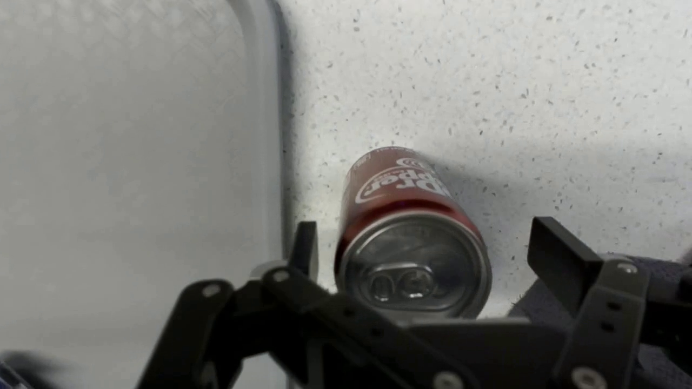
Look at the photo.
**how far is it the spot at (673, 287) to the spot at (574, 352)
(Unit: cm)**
6.0 cm

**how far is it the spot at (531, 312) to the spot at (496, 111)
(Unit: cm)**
13.3 cm

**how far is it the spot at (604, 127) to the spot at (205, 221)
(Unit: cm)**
23.8 cm

